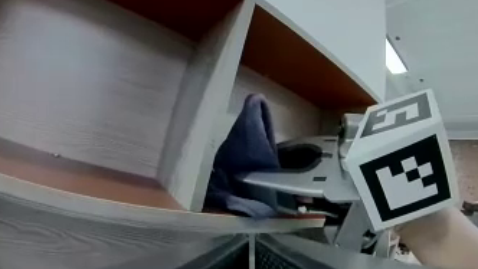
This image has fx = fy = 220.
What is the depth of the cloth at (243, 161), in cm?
20.4
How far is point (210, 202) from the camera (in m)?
0.20
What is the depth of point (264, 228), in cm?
20.3
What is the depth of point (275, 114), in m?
0.39
